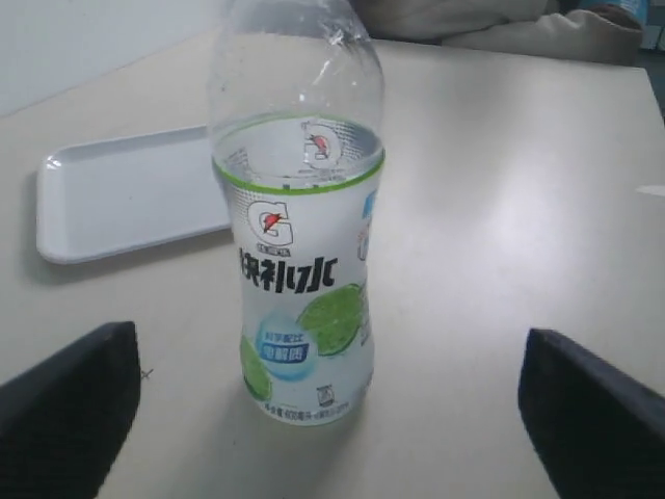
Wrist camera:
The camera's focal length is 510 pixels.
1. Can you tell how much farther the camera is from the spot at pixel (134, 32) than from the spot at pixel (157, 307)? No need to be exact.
Approximately 16 inches.
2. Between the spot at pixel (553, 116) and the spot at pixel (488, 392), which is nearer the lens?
The spot at pixel (488, 392).
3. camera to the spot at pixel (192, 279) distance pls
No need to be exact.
Approximately 14 inches.
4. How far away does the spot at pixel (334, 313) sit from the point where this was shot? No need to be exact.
Approximately 9 inches.
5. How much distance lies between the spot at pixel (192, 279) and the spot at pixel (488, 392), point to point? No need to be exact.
Approximately 8 inches.
